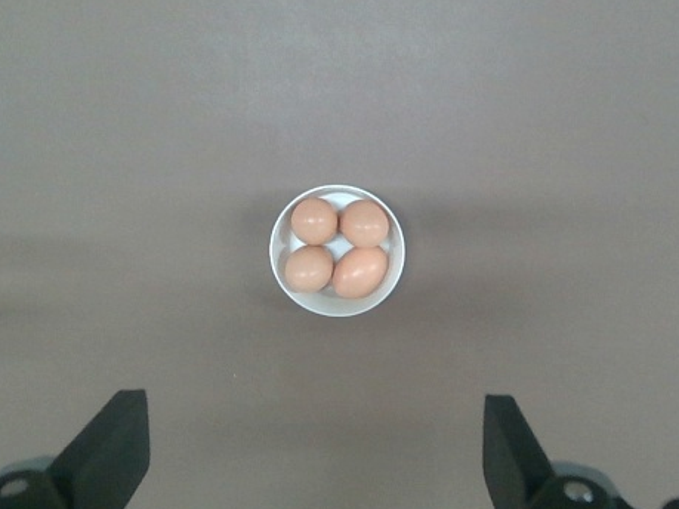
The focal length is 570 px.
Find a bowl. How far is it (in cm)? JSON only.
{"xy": [323, 302], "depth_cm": 51.5}
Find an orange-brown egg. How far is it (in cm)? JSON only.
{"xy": [306, 272], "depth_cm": 49.7}
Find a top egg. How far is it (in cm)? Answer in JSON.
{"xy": [314, 219], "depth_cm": 49.2}
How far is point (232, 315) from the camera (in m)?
0.563
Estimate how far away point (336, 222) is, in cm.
50.9
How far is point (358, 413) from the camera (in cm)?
57.6
